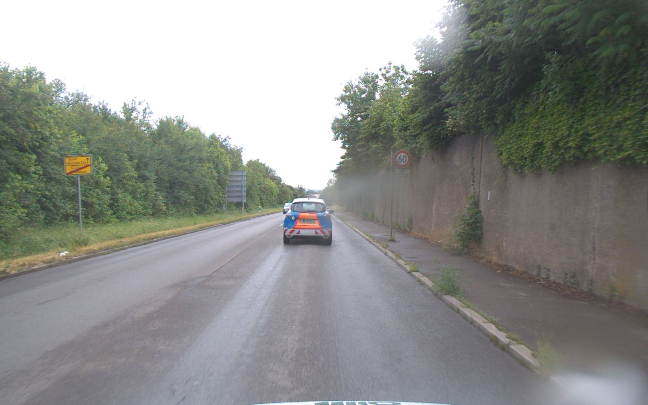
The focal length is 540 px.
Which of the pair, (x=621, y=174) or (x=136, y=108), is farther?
(x=136, y=108)

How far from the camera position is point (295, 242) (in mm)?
18298

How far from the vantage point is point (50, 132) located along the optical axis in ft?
70.1

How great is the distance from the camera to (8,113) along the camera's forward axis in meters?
17.9

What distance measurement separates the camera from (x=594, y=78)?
835 centimetres

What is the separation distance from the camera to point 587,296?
26.6ft

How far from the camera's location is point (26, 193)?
18.4 metres

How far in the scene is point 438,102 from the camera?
1833 centimetres

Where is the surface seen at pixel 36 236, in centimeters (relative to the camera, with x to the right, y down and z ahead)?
(-919, 111, 1711)

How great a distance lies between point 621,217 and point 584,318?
1887mm

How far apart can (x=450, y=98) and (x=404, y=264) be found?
19.1 ft

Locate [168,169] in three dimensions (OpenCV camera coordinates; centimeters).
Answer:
(-1212, -214, 4109)

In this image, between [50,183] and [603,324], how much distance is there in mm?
21804

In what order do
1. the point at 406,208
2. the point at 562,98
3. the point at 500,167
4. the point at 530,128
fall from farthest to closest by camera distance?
the point at 406,208, the point at 500,167, the point at 530,128, the point at 562,98

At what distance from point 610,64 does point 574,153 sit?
170 centimetres

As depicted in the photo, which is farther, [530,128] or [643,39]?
[530,128]

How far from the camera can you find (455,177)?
1752 centimetres

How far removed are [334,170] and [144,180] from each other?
42998 mm

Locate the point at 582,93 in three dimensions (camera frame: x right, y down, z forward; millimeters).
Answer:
(4013, -1596, 8648)

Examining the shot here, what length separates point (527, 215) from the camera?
37.4 ft

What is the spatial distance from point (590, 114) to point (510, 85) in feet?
10.9

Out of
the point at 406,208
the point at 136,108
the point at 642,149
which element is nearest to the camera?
the point at 642,149
